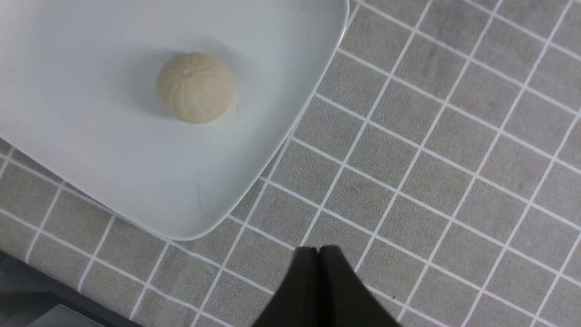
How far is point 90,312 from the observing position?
0.36 meters

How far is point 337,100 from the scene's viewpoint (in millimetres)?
329

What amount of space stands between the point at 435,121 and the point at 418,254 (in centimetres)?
10.8

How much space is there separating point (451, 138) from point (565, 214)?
0.360 ft

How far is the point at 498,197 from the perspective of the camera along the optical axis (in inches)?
13.02

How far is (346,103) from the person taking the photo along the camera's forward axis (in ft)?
1.08

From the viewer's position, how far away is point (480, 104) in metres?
0.33

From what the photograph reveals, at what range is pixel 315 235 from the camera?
33.3 cm

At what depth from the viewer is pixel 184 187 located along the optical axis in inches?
12.96

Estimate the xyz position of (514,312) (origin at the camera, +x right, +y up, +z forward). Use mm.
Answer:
(173, -114, 334)

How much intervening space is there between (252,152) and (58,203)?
0.534 feet

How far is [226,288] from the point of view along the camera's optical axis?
0.34 meters

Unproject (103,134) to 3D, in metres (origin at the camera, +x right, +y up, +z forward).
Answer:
(-0.156, 0.029, 0.329)

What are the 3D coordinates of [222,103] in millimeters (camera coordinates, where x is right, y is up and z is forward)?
(-57, 50, 306)

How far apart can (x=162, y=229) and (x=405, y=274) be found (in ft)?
0.65

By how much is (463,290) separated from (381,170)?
117 mm

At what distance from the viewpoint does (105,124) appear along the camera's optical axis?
329 millimetres

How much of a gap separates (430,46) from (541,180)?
139 mm
